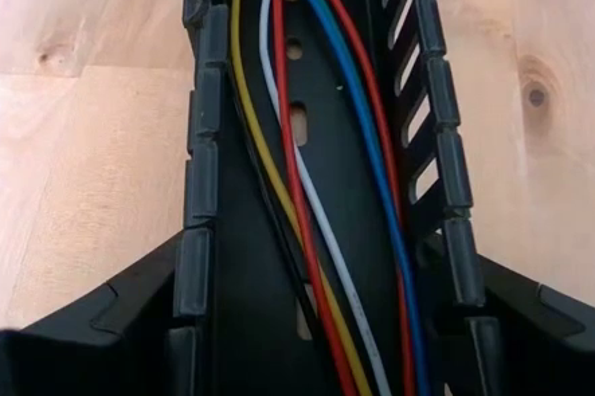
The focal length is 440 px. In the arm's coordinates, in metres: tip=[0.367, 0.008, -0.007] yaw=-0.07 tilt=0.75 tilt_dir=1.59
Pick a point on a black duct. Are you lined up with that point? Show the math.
Black duct: at (344, 177)
Where the gripper would land if it went straight down: (313, 253)
Error right in the image ≈ 0.008 m
Error up in the image ≈ 0.015 m
Image right, in the arm's axes = (cos(yaw), sin(yaw)) = (cos(-0.07), sin(-0.07)) = (0.998, -0.070)
Image up, in the arm's axes = (-sin(yaw), cos(yaw)) = (0.070, 0.998)
Move = error right × image right + error up × image up = 0.008 × (0.998, -0.070) + 0.015 × (0.070, 0.998) = (0.009, 0.014) m
New position = tip + move = (0.367, 0.008) + (0.009, 0.014) = (0.376, 0.022) m
Length of the move = √(0.009² + 0.014²) = 0.017 m
Lined up (within 0.02 m)? 0.017 < 0.02, so yes
